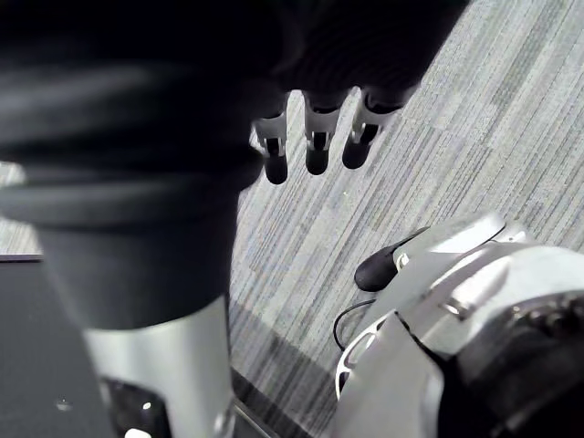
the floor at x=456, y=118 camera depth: 57cm
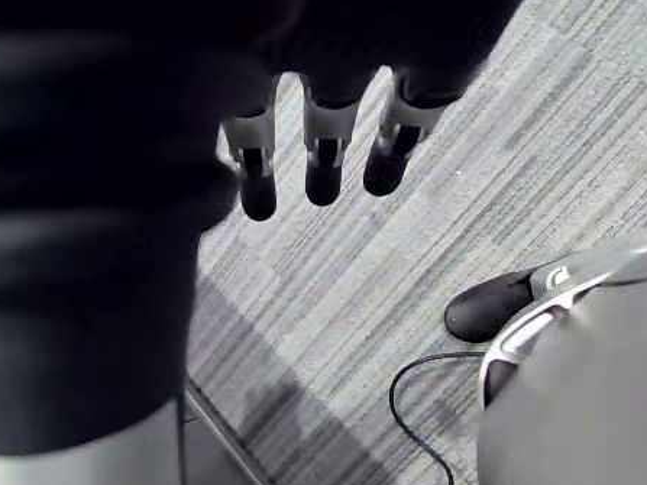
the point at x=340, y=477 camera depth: 61cm
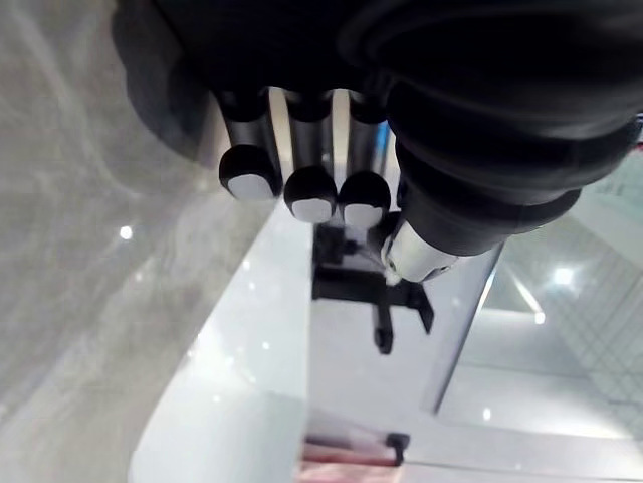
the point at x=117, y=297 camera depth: 10cm
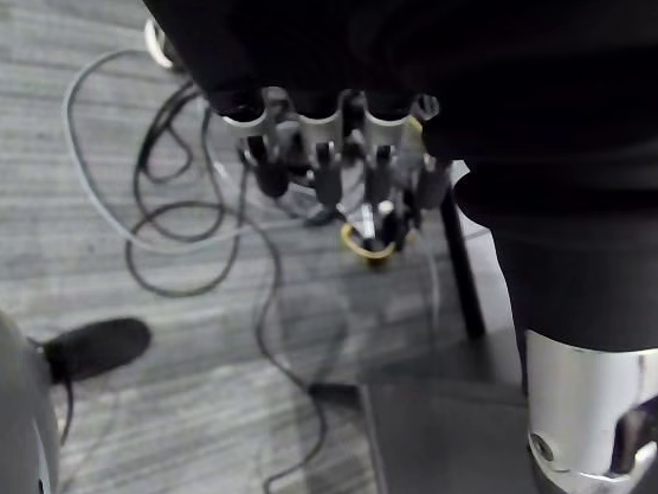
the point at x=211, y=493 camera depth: 53cm
